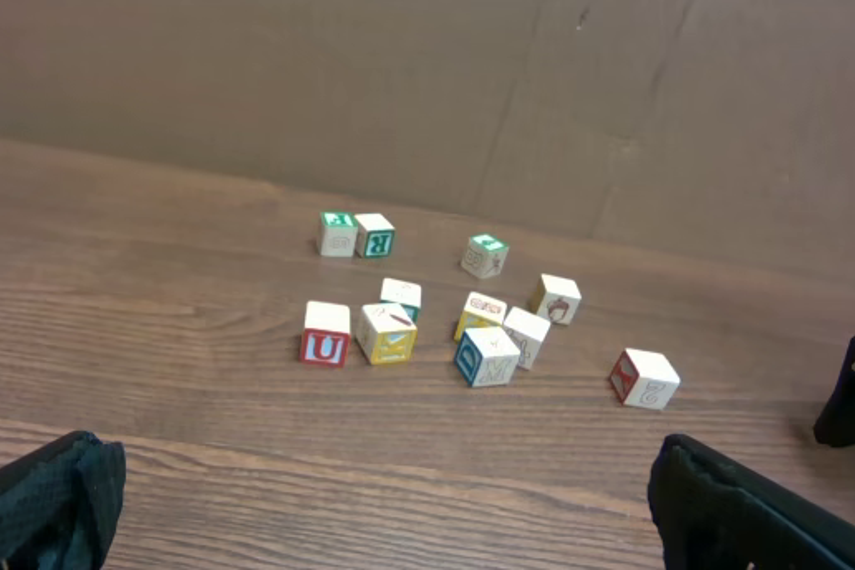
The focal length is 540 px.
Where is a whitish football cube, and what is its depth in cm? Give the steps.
Pixel: (647, 380)
Edge pixels: (640, 407), (649, 351)
Apparent size = √((649 - 640)² + (407 - 351)²) = 57 px
Physical size ≈ 4.0 cm
Depth = focal length · physical size / apparent size = 540 · 4.0 / 57 = 37.9 cm
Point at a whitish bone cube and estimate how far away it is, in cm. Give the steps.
Pixel: (557, 297)
Edge pixels: (536, 291), (578, 307)
Apparent size = √((578 - 536)² + (307 - 291)²) = 45 px
Physical size ≈ 3.6 cm
Depth = focal length · physical size / apparent size = 540 · 3.6 / 45 = 43.2 cm
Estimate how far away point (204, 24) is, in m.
0.54
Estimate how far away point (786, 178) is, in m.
0.60
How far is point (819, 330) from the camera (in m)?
0.54
